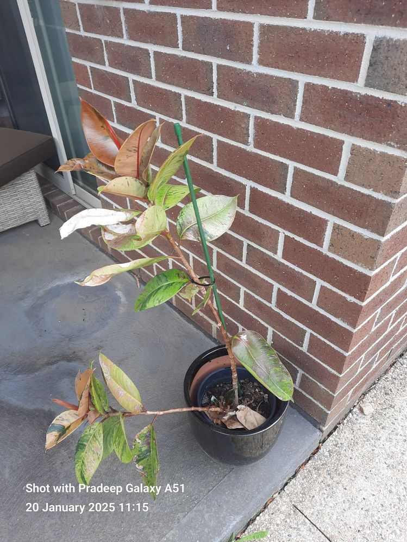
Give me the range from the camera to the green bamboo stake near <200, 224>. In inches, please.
51.8 inches.
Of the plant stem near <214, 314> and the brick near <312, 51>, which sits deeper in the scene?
The plant stem, by depth.
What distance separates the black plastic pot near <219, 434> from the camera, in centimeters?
Maybe 147.9 centimeters.
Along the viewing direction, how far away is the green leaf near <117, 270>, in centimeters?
117.1 centimeters or so.
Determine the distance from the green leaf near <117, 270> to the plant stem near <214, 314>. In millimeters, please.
About 348 millimeters apart.
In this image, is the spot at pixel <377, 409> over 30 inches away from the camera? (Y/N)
Y.
